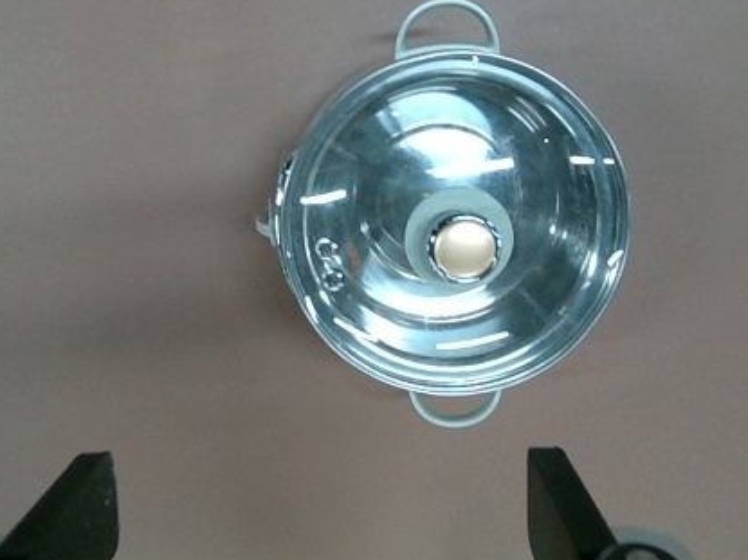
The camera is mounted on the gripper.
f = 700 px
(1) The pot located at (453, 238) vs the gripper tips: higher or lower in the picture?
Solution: higher
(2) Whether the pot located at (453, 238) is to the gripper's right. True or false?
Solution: true
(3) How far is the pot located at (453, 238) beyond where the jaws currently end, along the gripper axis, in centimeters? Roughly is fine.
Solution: 33
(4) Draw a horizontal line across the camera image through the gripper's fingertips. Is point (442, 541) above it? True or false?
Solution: false
